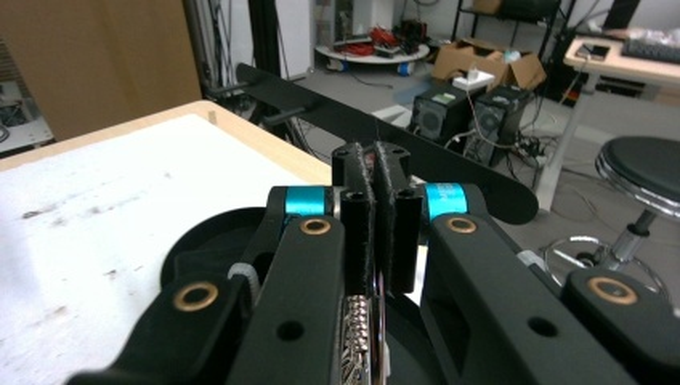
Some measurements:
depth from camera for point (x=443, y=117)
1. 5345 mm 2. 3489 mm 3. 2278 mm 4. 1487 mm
4.
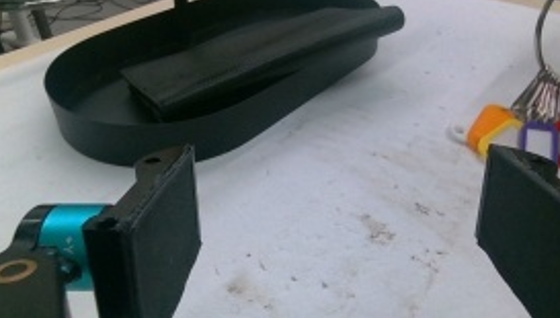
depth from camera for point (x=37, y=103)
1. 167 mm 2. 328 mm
2.
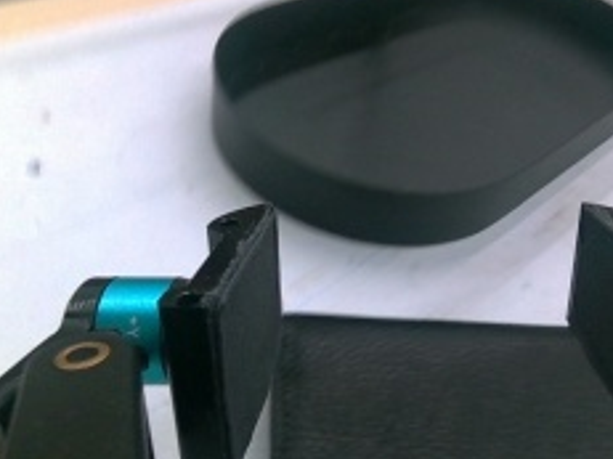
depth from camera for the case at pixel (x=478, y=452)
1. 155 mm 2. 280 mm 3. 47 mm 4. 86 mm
1.
